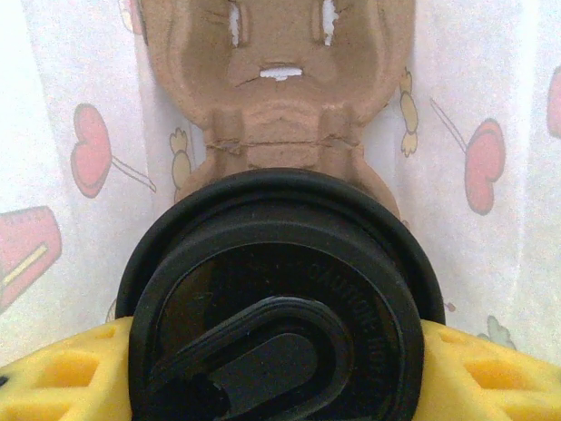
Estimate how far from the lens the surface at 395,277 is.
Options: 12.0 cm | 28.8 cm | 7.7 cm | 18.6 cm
7.7 cm
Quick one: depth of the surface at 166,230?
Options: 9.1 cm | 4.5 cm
9.1 cm
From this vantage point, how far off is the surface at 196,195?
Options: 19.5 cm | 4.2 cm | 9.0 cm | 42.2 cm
9.0 cm
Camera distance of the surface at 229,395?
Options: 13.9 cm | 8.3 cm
8.3 cm
